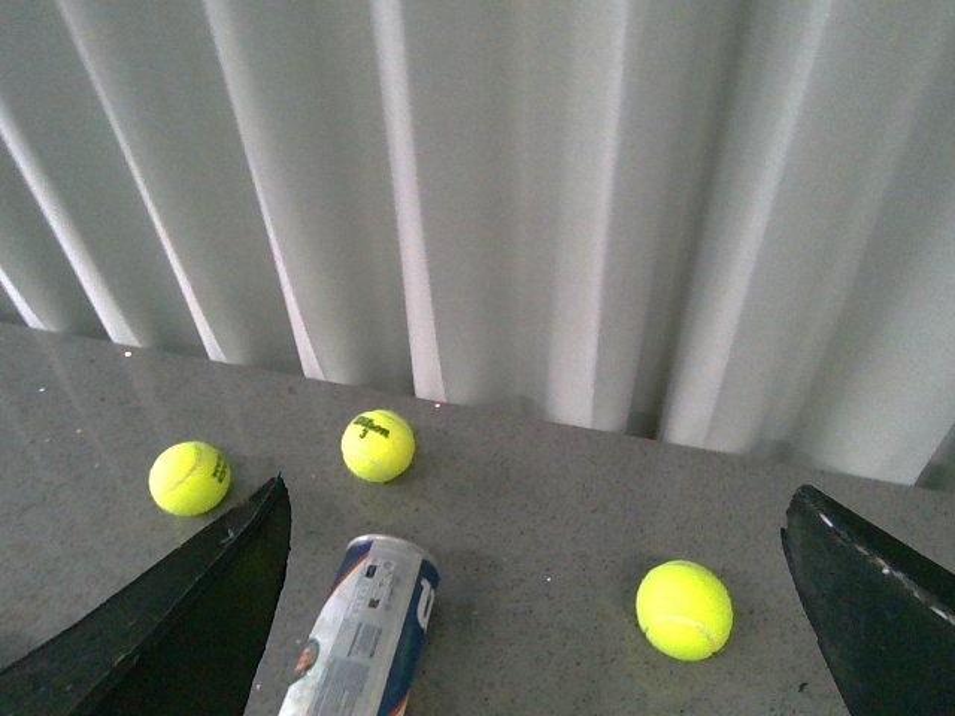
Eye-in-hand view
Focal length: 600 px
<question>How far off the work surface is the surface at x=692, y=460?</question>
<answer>It's 0.0 cm up.</answer>
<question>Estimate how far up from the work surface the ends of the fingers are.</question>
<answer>I'd estimate 36.6 cm.</answer>
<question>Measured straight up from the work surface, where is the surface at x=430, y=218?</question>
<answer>Its height is 22.5 cm.</answer>
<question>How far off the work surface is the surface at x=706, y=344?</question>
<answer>Its height is 11.4 cm.</answer>
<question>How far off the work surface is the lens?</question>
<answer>The camera is at 44.6 cm.</answer>
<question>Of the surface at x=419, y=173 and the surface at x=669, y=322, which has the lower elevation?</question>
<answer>The surface at x=669, y=322 is lower.</answer>
